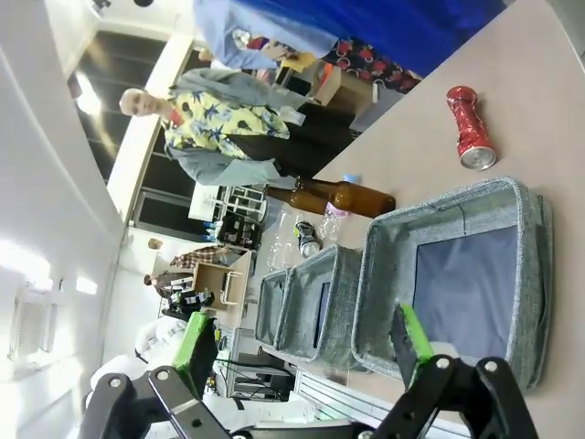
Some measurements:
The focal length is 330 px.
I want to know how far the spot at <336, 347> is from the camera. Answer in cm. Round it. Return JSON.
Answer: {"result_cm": 53}
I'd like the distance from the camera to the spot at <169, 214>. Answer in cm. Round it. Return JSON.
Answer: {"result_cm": 585}
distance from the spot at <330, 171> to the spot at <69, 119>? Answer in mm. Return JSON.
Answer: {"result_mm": 2950}
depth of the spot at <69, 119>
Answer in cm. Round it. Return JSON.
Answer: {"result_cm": 260}
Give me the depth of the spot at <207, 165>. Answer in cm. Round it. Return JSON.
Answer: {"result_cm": 166}
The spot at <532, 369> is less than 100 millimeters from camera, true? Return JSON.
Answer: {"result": false}
